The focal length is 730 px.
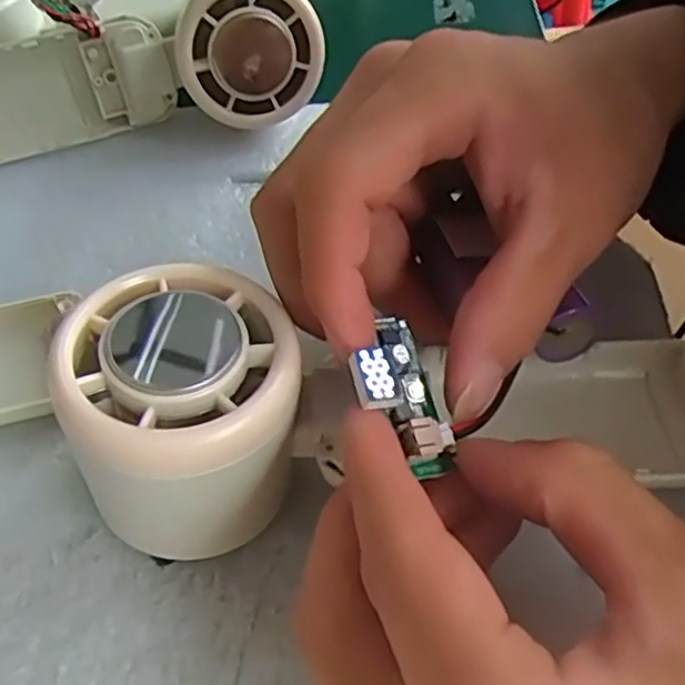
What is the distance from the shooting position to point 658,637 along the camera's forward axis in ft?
0.38

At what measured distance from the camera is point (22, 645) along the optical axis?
0.575ft

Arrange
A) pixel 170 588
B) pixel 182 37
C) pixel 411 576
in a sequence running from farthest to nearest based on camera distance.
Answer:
pixel 182 37 → pixel 170 588 → pixel 411 576

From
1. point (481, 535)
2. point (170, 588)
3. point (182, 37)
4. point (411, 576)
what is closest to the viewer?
point (411, 576)

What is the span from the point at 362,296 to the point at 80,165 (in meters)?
0.18

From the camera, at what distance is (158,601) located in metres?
0.18

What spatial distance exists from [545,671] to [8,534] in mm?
148

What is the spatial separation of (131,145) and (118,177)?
2.0 cm

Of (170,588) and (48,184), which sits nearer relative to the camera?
(170,588)

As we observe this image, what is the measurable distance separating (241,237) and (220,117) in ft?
0.18

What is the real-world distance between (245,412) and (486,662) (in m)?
0.07

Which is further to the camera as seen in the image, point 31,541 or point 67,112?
point 67,112

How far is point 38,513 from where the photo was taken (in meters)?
0.20

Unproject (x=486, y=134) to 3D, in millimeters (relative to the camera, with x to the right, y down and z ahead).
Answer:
(32, -46, 161)

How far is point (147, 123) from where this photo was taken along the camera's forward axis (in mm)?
298

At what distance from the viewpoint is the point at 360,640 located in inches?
5.11

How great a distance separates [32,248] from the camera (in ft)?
0.86

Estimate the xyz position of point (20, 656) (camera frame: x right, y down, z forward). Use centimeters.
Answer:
(-7.8, 7.6, 17.4)

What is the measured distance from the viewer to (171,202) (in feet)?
0.89

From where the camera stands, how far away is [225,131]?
0.938 feet

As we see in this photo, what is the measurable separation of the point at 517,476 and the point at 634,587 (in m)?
0.03

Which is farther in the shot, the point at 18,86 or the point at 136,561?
the point at 18,86

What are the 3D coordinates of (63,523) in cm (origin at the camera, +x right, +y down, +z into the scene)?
(-7.6, 4.9, 19.5)
